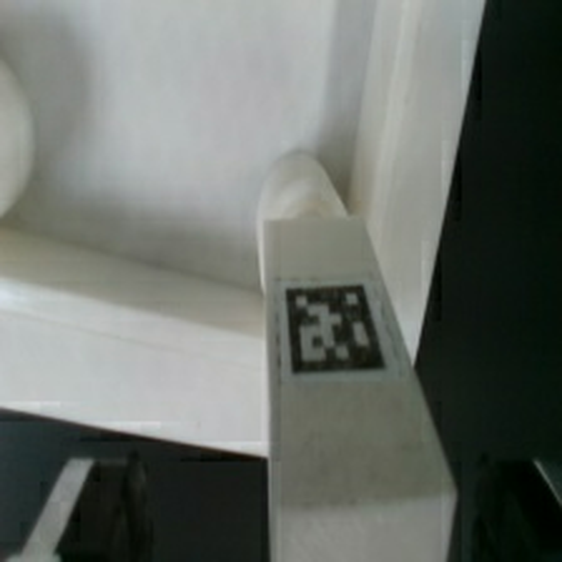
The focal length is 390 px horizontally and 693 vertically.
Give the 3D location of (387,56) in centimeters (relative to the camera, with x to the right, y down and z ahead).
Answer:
(3.4, -4.1, 13.2)

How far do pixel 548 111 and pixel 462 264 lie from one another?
4.8cm

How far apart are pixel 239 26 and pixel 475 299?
0.122 meters

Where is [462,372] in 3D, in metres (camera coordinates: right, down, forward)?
(0.083, 0.025, 0.186)

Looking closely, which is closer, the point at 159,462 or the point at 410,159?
the point at 410,159

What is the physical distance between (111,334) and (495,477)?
115mm

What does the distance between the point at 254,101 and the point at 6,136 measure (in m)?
0.081

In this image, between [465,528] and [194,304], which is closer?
[194,304]

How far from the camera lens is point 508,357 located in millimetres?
187

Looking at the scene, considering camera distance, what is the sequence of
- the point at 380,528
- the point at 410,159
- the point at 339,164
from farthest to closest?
1. the point at 339,164
2. the point at 410,159
3. the point at 380,528

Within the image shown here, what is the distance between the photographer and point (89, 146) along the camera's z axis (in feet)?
0.473

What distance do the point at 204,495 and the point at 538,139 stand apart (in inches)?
6.65

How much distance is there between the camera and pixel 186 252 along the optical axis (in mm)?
156

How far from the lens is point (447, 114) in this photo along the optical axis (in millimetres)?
132

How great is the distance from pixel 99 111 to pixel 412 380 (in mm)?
120

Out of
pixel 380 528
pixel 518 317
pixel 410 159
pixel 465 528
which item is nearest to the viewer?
pixel 380 528

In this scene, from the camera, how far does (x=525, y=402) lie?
0.635ft

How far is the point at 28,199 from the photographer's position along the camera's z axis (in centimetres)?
14.5

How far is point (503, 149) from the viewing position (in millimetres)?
166

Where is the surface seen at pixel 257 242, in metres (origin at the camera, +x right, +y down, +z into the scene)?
(-0.011, -0.008, 0.158)

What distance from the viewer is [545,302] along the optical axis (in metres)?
0.184

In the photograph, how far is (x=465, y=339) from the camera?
0.182 meters

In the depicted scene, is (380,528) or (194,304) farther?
(194,304)
